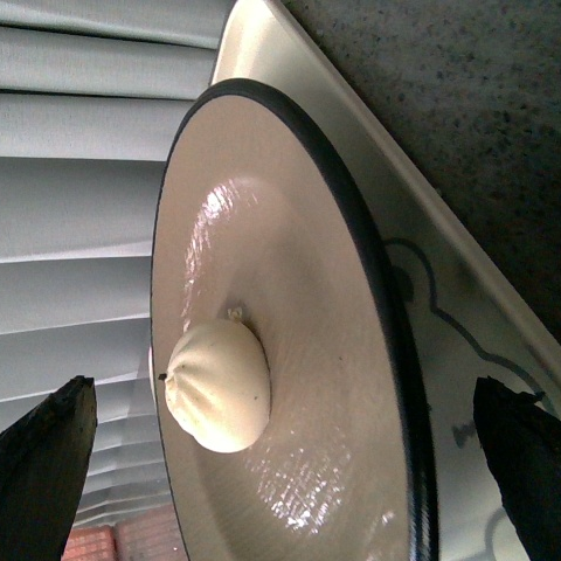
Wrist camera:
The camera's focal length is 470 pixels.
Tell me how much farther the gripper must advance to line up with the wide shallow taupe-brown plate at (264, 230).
8.9 cm.
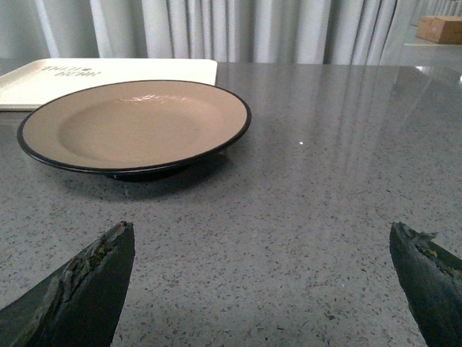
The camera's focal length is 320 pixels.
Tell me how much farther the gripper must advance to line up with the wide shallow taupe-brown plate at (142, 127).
25.7 cm.
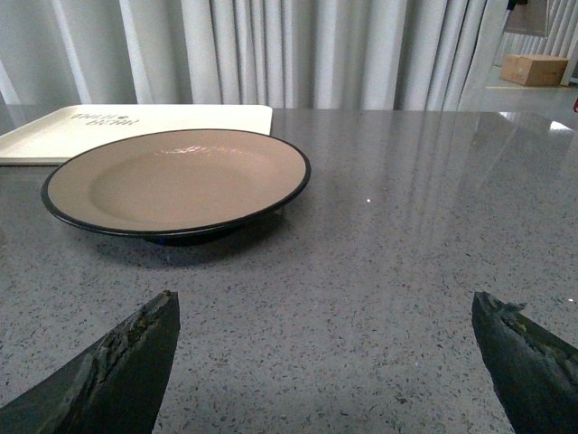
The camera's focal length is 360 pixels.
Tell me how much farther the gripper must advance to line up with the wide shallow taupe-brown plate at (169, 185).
25.2 cm.
